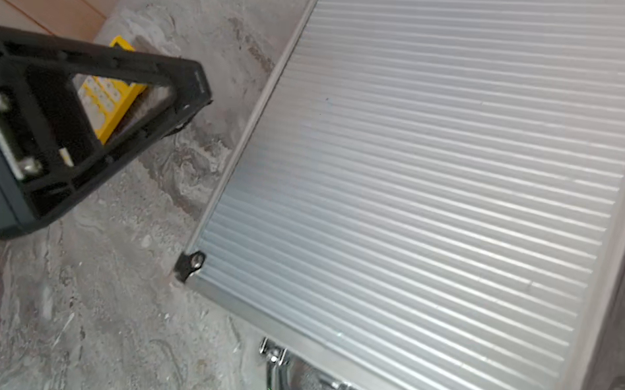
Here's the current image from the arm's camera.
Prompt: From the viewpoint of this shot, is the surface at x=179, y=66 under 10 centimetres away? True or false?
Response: False

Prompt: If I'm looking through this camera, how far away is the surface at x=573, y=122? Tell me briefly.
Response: Looks like 16.0 centimetres.

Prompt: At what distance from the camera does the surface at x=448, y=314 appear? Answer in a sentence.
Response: It's 16.2 centimetres away.

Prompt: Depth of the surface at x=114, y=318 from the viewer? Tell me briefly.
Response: 38.1 centimetres or so.

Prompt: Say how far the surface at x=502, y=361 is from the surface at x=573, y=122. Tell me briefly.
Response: Roughly 9.2 centimetres in a straight line.

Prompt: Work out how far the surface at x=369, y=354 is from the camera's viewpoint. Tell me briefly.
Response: 17.5 centimetres or so.

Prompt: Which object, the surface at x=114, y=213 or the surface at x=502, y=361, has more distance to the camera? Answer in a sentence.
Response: That's the surface at x=114, y=213.

